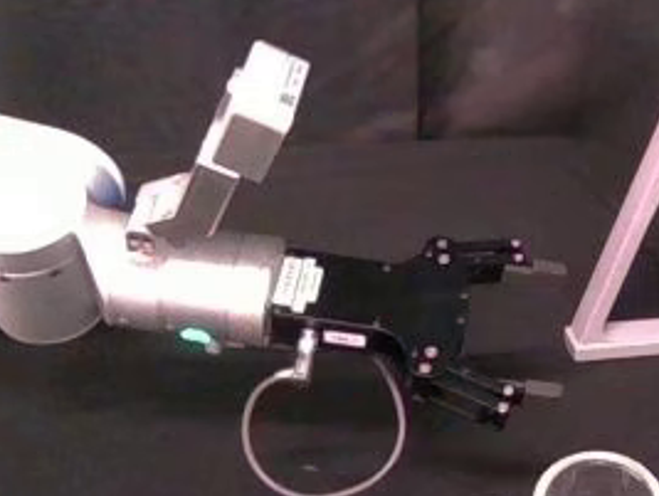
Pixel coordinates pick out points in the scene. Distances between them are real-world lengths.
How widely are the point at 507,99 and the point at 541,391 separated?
1.622ft

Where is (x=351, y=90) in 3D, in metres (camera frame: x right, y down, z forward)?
(0.022, -0.143, 0.894)

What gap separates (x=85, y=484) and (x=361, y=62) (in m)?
0.47

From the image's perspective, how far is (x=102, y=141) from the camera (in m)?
0.91

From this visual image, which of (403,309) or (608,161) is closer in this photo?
(403,309)

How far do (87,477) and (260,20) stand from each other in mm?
442

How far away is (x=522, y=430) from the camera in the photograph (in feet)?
1.89

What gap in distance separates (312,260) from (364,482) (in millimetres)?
123

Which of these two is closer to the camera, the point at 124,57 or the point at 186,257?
the point at 186,257

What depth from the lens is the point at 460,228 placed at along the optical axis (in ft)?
2.59

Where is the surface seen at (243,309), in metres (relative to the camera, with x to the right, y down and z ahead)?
(-0.040, 0.030, 0.487)

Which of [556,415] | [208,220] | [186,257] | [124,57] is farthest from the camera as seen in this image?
[124,57]

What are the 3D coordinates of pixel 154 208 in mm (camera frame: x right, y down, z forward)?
(-78, -18, 467)

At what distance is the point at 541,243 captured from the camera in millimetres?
767

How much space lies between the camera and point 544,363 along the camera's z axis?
0.63 m

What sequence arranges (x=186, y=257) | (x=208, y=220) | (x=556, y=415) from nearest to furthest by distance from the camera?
1. (x=208, y=220)
2. (x=186, y=257)
3. (x=556, y=415)

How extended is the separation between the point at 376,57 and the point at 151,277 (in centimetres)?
45.0

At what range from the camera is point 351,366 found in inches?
24.79

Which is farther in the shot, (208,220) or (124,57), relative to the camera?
(124,57)

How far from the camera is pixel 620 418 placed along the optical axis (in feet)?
1.93

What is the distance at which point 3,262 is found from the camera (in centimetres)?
47.9

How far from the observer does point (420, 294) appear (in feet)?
1.63
